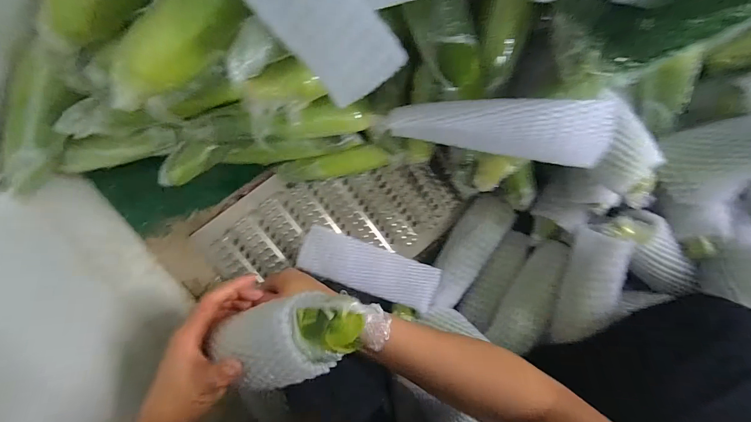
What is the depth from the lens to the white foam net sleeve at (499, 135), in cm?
33.1
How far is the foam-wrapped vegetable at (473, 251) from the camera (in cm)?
53.6
